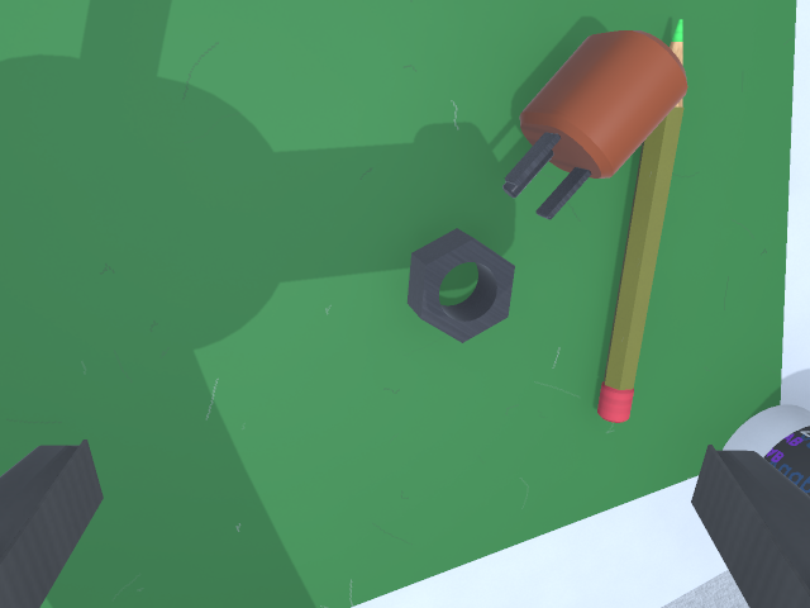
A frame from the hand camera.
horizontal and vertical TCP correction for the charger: right 1.8 inches and up 1.5 inches
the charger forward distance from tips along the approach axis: 2.9 inches
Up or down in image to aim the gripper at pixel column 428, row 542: down
